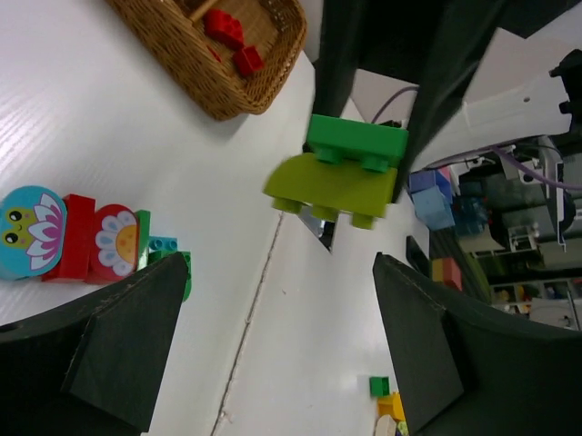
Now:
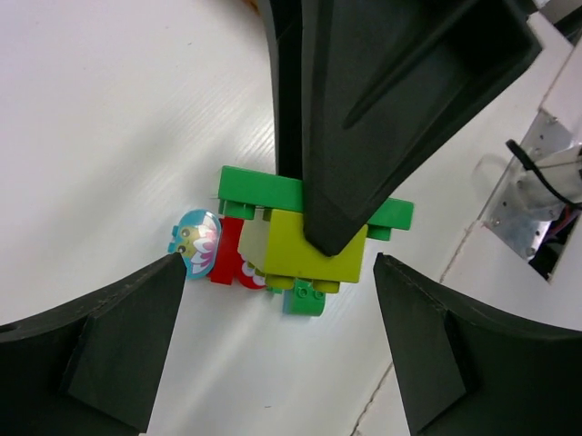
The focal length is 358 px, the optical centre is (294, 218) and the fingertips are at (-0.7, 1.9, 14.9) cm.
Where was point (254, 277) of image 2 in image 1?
[114, 266]
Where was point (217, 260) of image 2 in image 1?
[65, 250]
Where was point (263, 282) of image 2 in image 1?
[125, 272]
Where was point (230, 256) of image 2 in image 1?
[83, 244]
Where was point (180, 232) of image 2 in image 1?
[6, 215]
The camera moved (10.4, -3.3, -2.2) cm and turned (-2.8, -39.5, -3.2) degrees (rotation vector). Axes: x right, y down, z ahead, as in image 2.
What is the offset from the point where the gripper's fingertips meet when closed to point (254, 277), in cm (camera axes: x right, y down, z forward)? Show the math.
Match in image 1: (114, 266)
Lens distortion: small
Without the rotation = (114, 266) rotated by (2.8, 39.5, 3.2) degrees = (374, 242)
Disparity in x = 374 − 254 = 120 px
Pixels from centre = 374 − 294 = 80 px
Depth = (focal length × move right − pixels from centre × move ahead) / disparity = (358 × 10.4 − 80 × (-2.2)) / 120 = (3723.2 − (-176)) / 120 = 3899.2 / 120 = 32.5 cm
Right of the camera = (x − centre x) × depth / focal length = (254 − 294) × 32.5 / 358 = -3.6 cm
Down from the camera = (y − centre y) × depth / focal length = (277 − 218) × 32.5 / 358 = 5.4 cm
Offset = (right, down, depth) − fingertips = (-3.6, 5.4, 32.5) − (-0.7, 1.9, 14.9) = (-2.9, 3.5, 17.6) cm
Between the fingers? no
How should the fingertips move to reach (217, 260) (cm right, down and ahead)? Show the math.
Match in image 1: (65, 250)
Lens distortion: small
Without the rotation = (65, 250) rotated by (2.8, 39.5, 3.2) degrees = (337, 224)
Disparity in x = 337 − 217 = 120 px
Pixels from centre = 337 − 294 = 43 px
Depth = (focal length × move right − pixels from centre × move ahead) / disparity = (358 × 10.4 − 43 × (-2.2)) / 120 = (3723.2 − (-94.6)) / 120 = 3817.8 / 120 = 31.8 cm
Right of the camera = (x − centre x) × depth / focal length = (217 − 294) × 31.8 / 358 = -6.8 cm
Down from the camera = (y − centre y) × depth / focal length = (260 − 218) × 31.8 / 358 = 3.7 cm
Offset = (right, down, depth) − fingertips = (-6.8, 3.7, 31.8) − (-0.7, 1.9, 14.9) = (-6.1, 1.8, 16.9) cm
Between the fingers? no
